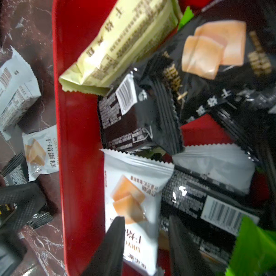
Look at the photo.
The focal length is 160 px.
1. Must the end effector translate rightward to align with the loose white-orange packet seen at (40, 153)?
No.
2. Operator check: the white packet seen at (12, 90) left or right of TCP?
Left.
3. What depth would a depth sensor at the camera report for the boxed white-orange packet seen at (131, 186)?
100 mm.
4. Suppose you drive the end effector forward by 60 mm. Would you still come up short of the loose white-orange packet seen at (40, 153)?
Yes.
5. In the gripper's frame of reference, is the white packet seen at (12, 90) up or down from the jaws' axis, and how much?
Up by 53 mm.
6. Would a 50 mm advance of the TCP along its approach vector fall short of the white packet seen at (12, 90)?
Yes.
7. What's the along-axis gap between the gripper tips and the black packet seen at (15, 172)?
87 mm.
